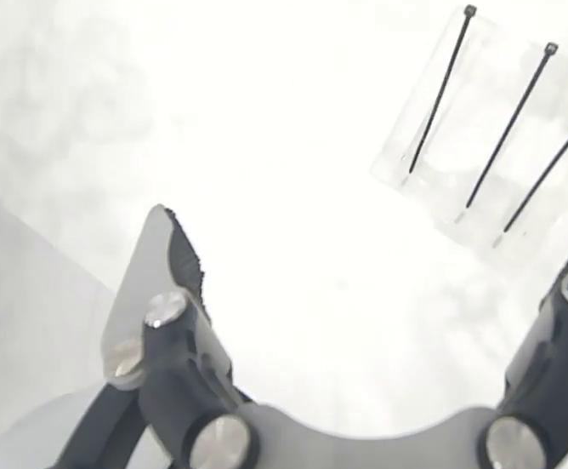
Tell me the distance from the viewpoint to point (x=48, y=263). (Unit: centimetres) 190.3 cm
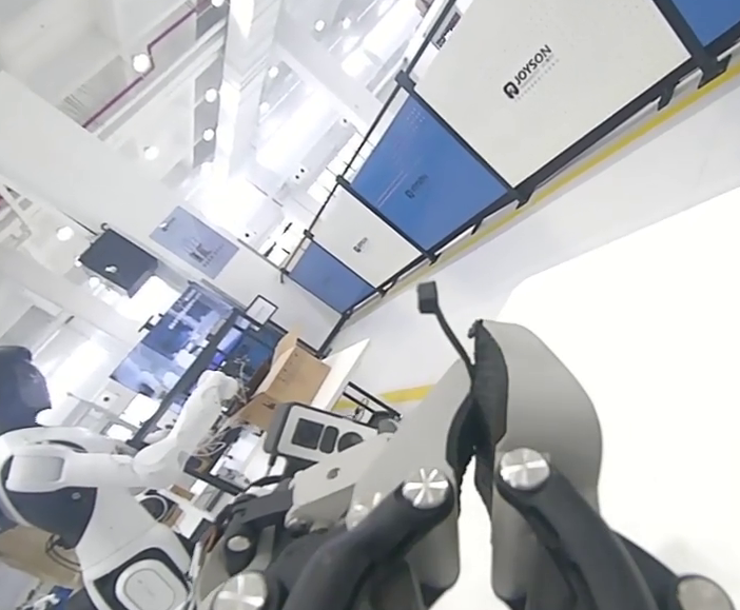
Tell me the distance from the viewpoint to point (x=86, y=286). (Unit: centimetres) 573.8 cm
